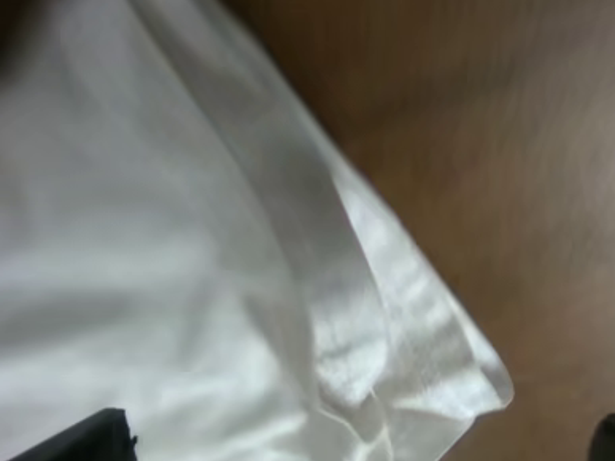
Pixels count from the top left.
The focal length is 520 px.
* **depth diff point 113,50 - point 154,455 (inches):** -2.8
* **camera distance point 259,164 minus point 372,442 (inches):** -1.9
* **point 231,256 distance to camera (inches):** 6.5
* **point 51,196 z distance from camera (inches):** 6.3
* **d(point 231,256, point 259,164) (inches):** 1.3
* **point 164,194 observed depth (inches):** 6.2
